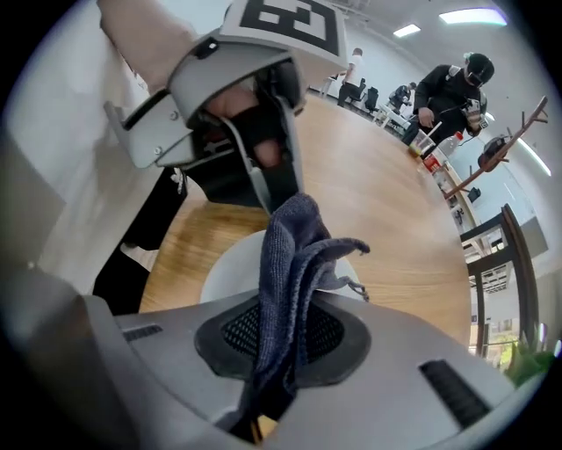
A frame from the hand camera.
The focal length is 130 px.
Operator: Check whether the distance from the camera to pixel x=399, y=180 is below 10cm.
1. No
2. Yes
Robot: 1.
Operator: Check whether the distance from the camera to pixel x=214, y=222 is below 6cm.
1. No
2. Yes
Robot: 1.
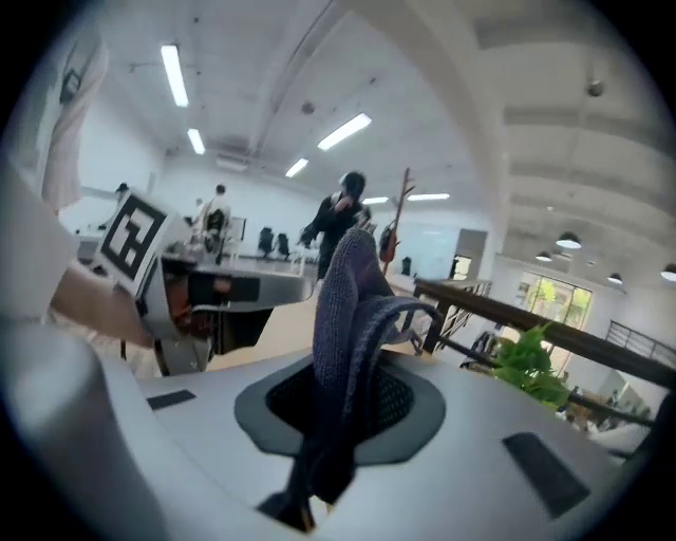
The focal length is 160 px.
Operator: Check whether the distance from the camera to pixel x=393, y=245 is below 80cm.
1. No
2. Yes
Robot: 1.
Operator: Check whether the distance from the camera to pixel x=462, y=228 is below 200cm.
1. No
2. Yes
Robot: 1.
